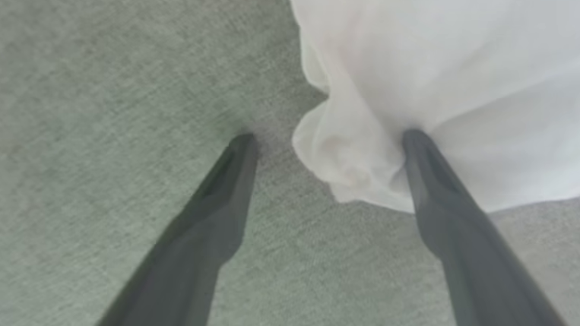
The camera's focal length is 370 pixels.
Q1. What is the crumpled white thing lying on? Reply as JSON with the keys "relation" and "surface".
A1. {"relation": "on", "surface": "grey textured surface"}

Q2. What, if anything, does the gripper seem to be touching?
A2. Its right fingertip seems to be touching the crumpled white fabric.

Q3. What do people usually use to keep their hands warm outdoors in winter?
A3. Gloves or mittens

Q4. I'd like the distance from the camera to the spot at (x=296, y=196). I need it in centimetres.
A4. 10.8

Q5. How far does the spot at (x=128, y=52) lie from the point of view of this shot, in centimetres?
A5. 9.5

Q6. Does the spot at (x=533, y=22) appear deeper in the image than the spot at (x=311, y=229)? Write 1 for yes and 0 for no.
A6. 0

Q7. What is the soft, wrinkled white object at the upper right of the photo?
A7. It is a piece of white cloth.

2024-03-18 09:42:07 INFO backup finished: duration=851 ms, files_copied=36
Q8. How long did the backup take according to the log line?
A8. 851 ms

